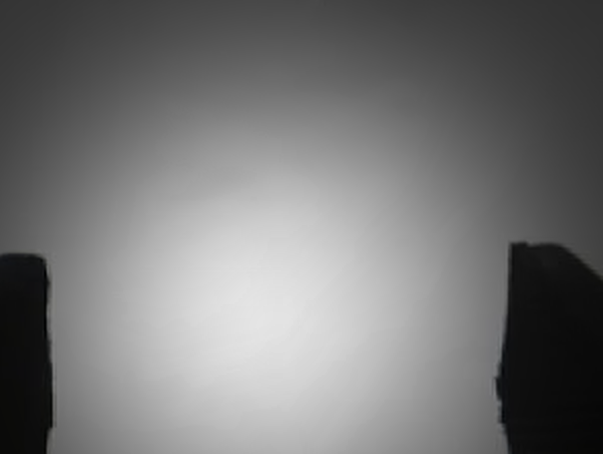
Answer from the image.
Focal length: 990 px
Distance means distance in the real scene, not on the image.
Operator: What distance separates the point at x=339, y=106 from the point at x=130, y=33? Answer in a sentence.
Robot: The distance is about 5.7 cm.
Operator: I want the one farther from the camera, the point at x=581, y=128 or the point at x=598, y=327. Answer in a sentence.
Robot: It would be the point at x=581, y=128.
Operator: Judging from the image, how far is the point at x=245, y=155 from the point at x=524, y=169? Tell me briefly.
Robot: About 7.1 cm, straight-line.
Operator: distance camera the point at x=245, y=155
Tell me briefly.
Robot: Somewhere near 25.8 cm.
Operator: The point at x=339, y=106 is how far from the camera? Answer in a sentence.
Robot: It's 24.5 cm away.
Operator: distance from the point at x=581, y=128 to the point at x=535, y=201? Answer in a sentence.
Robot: I'd say 2.2 cm.
